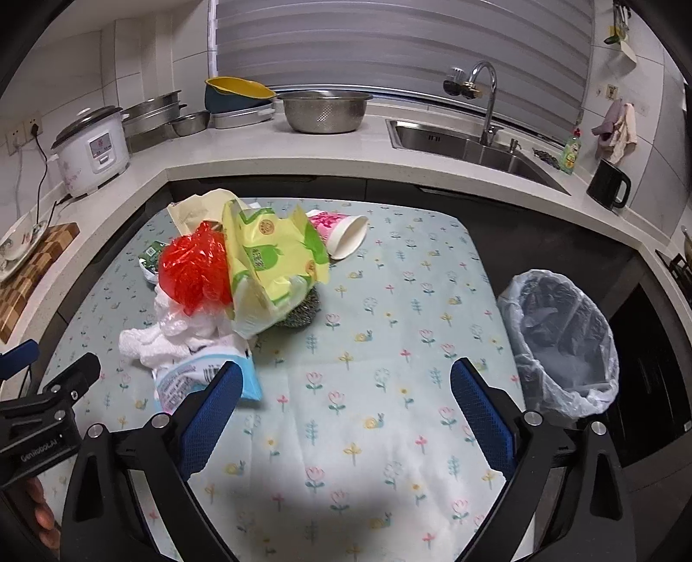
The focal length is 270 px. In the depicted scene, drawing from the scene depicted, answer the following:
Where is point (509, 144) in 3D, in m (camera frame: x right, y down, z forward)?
(0.688, -0.626, 0.862)

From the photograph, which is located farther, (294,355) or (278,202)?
(278,202)

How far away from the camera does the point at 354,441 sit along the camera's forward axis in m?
0.215

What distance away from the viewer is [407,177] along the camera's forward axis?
0.514 m

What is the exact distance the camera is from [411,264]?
1.255 feet

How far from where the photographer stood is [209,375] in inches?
7.69

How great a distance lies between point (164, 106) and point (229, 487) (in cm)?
109.4

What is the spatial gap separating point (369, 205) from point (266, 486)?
1.551ft

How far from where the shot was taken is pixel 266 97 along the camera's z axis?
71.2cm

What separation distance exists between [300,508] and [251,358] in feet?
0.473

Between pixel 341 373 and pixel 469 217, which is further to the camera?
pixel 469 217

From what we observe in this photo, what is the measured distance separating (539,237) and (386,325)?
58.8 centimetres

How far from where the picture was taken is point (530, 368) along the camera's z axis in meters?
0.270

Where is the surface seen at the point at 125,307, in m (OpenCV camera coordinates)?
(-0.341, 0.024, 0.306)

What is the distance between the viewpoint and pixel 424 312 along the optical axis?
12.62 inches

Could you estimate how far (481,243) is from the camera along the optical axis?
0.628 meters

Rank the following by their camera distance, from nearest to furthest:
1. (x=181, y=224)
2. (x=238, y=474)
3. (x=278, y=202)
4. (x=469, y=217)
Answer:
(x=238, y=474)
(x=181, y=224)
(x=278, y=202)
(x=469, y=217)

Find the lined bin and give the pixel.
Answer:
[562, 342]
